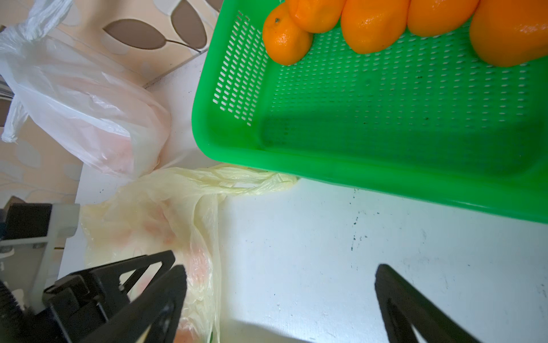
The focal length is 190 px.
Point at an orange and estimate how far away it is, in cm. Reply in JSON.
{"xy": [288, 42], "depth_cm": 26.3}
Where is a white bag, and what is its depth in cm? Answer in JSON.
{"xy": [100, 115], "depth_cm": 31.1}
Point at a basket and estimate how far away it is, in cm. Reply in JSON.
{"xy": [411, 120], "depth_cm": 21.3}
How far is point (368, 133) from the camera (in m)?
0.232
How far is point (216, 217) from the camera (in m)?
0.310
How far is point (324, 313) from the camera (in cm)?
21.4
